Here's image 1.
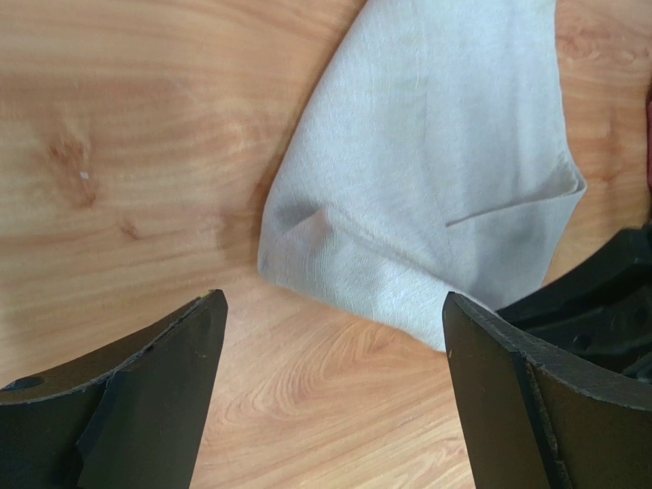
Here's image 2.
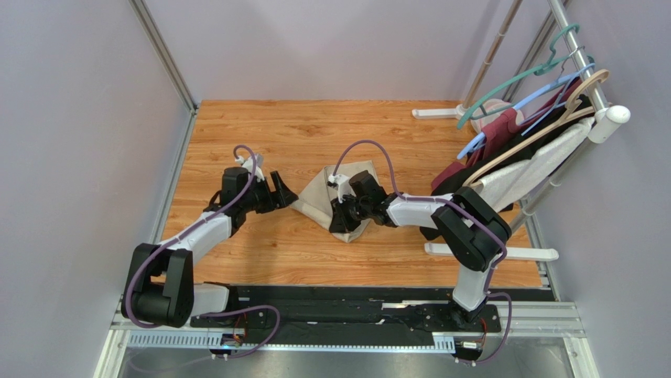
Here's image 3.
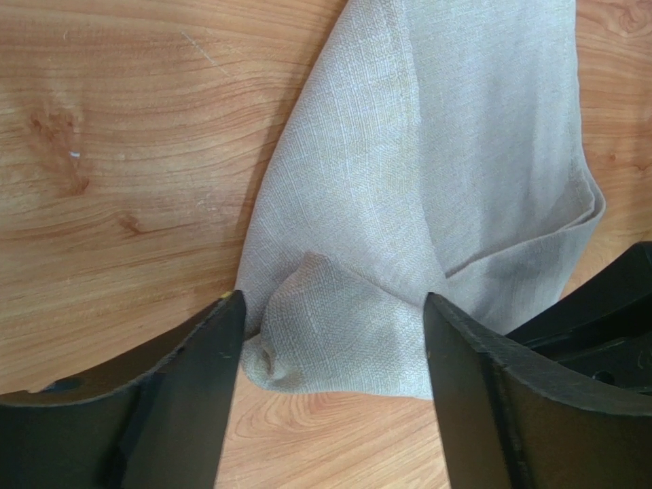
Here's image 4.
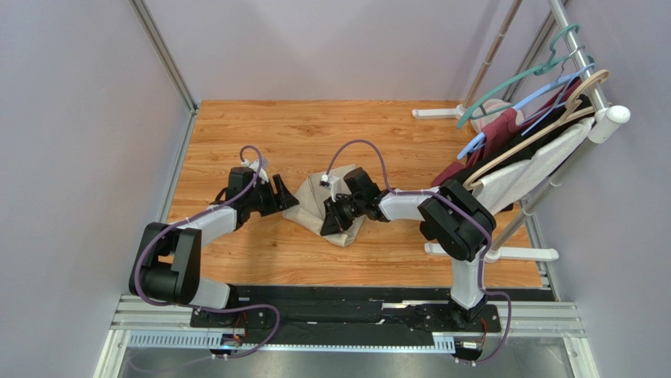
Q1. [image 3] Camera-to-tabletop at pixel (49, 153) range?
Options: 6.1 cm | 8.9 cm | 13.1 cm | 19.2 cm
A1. 13.1 cm

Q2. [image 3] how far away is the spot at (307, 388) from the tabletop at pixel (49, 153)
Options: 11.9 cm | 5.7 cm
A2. 11.9 cm

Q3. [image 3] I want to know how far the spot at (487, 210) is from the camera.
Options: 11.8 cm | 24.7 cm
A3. 24.7 cm

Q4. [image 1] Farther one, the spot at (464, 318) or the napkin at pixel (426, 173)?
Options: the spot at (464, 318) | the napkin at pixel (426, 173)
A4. the napkin at pixel (426, 173)

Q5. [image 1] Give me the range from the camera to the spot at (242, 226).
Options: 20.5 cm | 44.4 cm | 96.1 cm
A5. 20.5 cm

